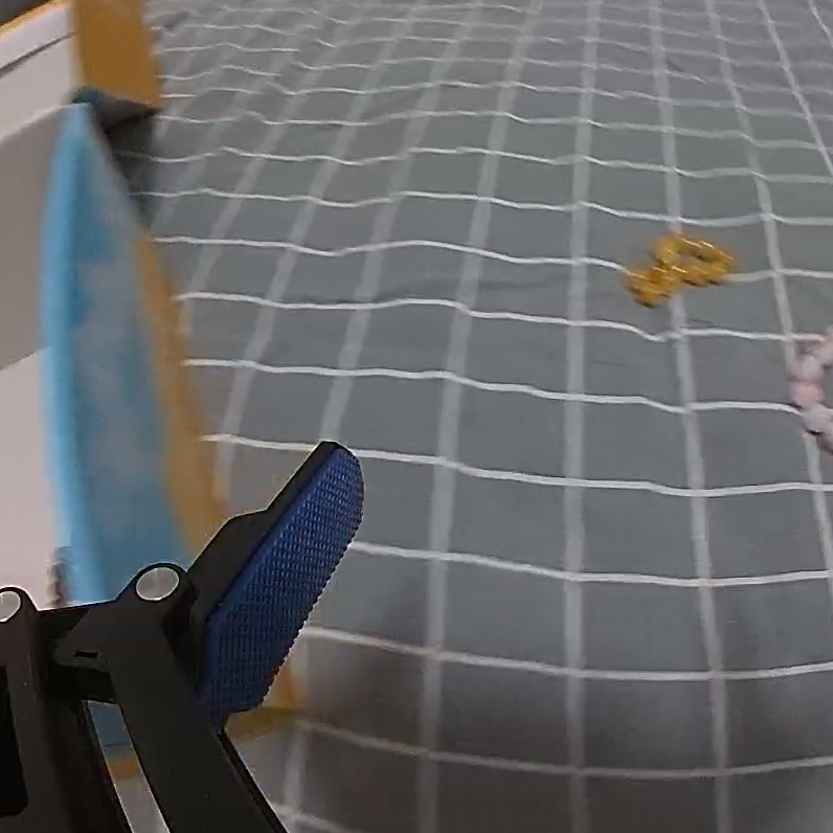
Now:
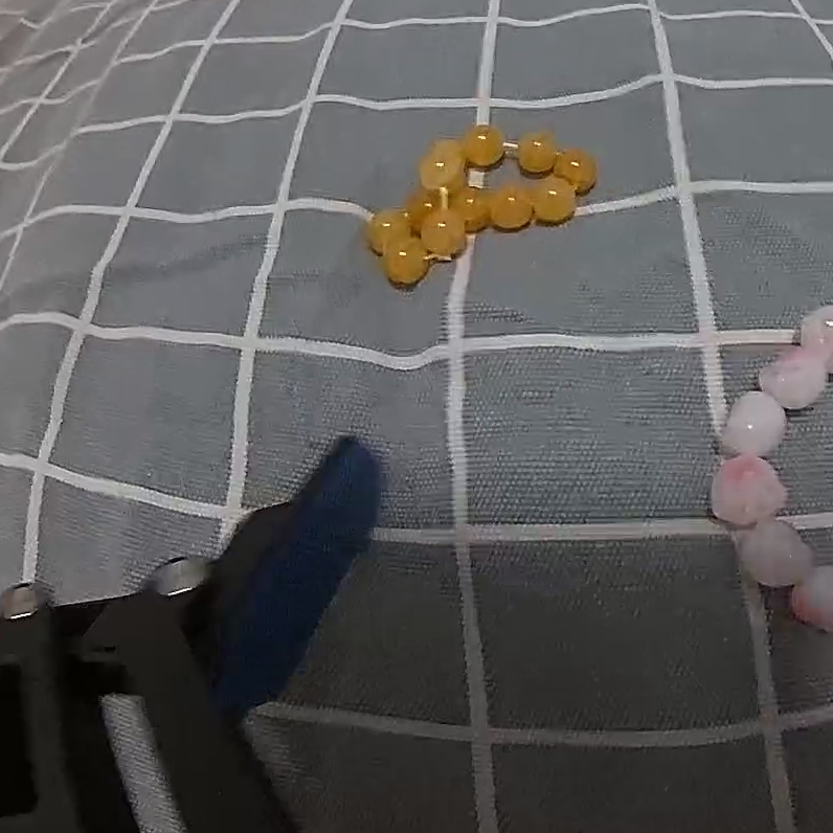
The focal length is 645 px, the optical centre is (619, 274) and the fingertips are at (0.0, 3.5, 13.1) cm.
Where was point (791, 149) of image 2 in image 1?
[826, 256]
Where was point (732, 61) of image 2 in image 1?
[797, 206]
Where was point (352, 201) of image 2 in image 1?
[614, 262]
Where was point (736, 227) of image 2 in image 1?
[800, 290]
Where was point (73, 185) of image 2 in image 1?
[418, 228]
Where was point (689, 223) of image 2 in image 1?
[780, 289]
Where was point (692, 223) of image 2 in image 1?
[781, 289]
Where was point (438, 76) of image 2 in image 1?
[648, 201]
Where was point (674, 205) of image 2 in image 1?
[772, 280]
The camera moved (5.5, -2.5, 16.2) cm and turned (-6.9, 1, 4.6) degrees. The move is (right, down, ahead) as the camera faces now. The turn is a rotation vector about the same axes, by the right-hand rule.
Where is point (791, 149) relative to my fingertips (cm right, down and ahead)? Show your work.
Match in image 1: (826, 256)
Lens distortion: too large to triangulate
Depth by eye ≈ 15.1 cm
Right of the camera ≈ 4.2 cm
Down from the camera ≈ -3.1 cm
Offset = (right, down, depth) − fingertips = (4.2, -3.1, 15.1) − (0.0, 3.5, 13.1) = (4.2, -6.6, 2.0) cm
Between the fingers? no
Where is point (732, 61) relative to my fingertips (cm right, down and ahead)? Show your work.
Match in image 1: (797, 206)
Lens distortion: too large to triangulate
Depth by eye ≈ 17.0 cm
Right of the camera ≈ 3.1 cm
Down from the camera ≈ -5.9 cm
Offset = (right, down, depth) − fingertips = (3.1, -5.9, 17.0) − (0.0, 3.5, 13.1) = (3.1, -9.4, 3.9) cm
Between the fingers? no
